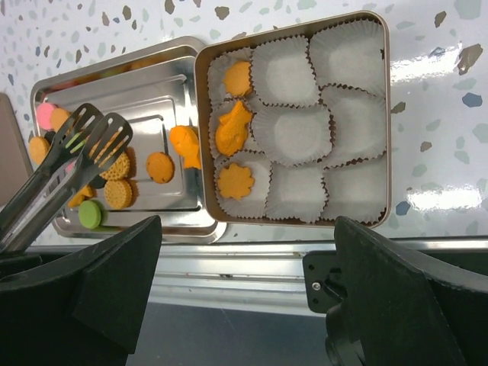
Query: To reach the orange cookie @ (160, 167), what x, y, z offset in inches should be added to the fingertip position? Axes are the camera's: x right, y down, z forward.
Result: [-4.7, -1.8, 10.2]
